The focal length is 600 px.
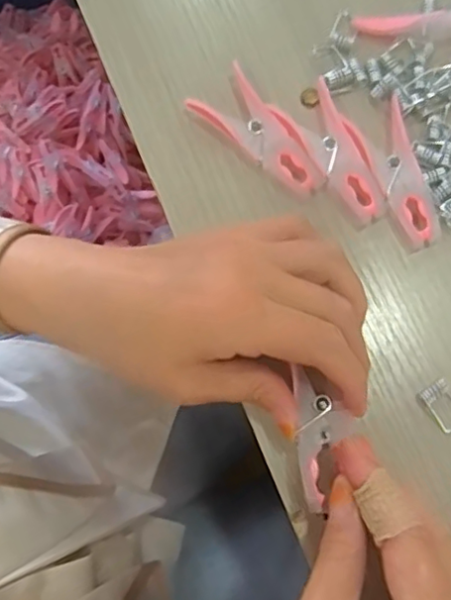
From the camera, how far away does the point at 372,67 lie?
312mm

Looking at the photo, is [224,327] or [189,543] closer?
[224,327]

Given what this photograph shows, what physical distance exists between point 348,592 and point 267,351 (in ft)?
0.304

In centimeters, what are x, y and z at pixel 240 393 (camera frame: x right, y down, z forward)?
(0.7, 4.0, 25.9)

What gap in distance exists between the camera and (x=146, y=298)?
0.248 meters

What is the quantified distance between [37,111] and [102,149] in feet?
0.327

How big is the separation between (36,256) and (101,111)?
60.8 centimetres

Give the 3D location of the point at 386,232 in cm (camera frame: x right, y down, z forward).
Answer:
(8.1, -3.4, 29.5)

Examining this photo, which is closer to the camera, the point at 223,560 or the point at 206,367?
the point at 206,367

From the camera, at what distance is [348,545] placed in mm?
221

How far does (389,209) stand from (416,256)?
28 mm

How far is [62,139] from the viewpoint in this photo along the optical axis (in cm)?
85.0

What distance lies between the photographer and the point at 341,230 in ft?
0.979

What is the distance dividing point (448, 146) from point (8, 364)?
0.354m

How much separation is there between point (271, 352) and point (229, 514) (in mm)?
294

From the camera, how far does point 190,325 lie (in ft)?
0.786

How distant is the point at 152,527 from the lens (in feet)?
1.400

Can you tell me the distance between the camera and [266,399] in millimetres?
258

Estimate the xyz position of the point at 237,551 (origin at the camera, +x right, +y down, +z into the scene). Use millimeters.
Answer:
(11, 190, 457)

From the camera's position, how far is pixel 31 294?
0.264 metres
